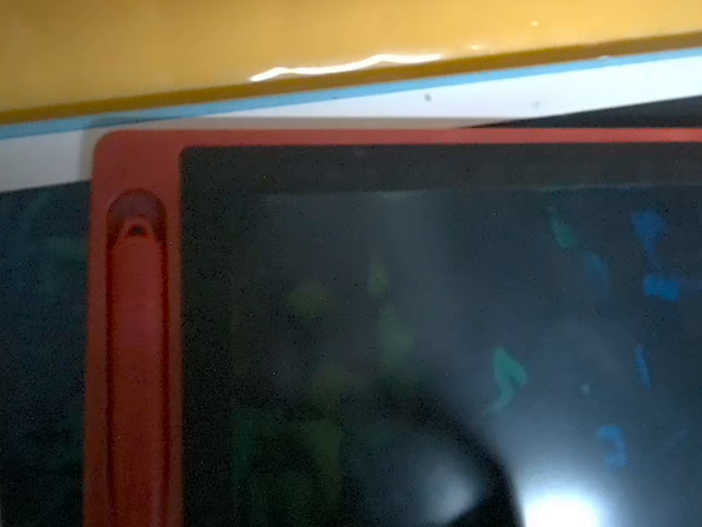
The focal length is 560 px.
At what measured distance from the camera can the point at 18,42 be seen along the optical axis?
91mm

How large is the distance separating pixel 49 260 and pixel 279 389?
0.149 ft

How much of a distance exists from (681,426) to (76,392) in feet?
0.42

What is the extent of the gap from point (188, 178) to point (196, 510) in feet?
0.18

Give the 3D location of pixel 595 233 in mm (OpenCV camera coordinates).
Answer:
(53, -7, 119)

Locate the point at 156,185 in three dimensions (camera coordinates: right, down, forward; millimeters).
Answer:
(-34, -13, 97)

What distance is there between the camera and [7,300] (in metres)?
0.10

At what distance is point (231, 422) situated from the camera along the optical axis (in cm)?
10.5

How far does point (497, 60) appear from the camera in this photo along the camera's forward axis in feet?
0.37

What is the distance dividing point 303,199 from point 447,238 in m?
0.03

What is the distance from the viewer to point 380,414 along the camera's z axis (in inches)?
4.38

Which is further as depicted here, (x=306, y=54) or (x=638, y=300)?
(x=638, y=300)

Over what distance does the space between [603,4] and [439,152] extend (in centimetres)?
5.0

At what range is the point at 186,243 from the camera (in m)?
0.10

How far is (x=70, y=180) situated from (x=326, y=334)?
0.170 feet

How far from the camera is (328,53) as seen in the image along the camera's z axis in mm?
103

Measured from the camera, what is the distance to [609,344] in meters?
0.12

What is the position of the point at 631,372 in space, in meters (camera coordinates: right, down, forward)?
(0.062, 0.021, 0.125)

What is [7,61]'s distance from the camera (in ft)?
0.30

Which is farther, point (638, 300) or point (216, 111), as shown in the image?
point (638, 300)
